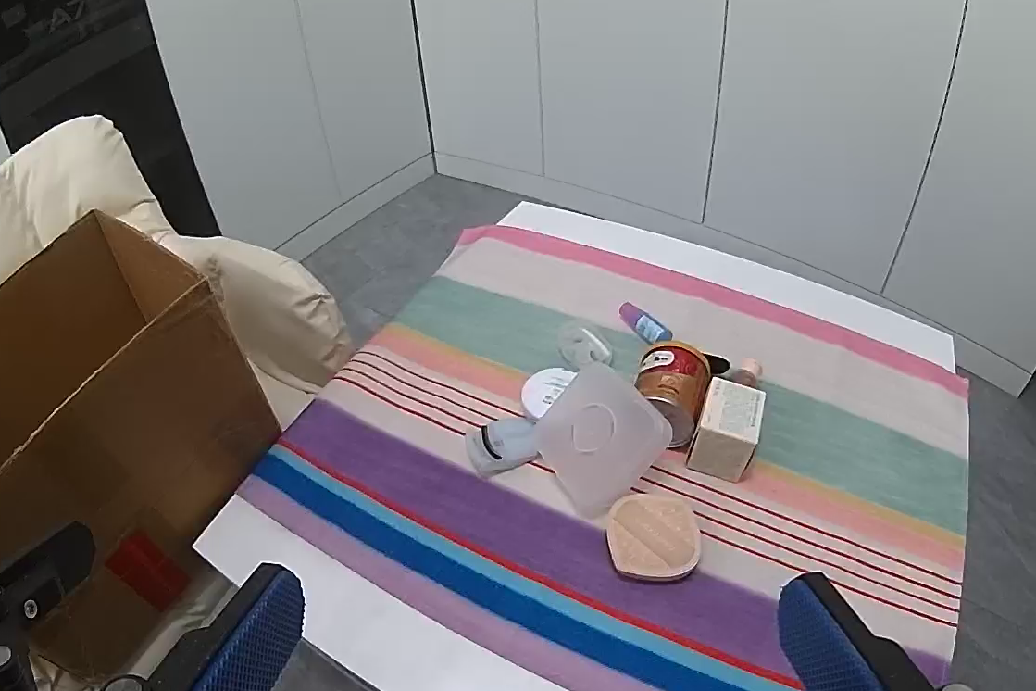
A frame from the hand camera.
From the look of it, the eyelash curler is 42.2 centimetres from the camera.
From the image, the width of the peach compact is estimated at 6.3 centimetres.
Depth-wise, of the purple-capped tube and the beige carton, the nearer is the beige carton.
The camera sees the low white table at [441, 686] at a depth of 32.2 centimetres.
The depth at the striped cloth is 40.6 centimetres.
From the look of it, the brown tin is 40.9 centimetres from the camera.
